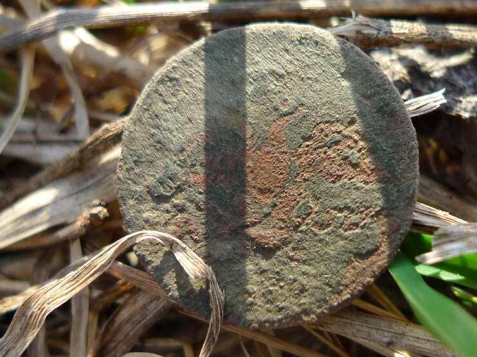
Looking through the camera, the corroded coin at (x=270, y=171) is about five centimetres away.
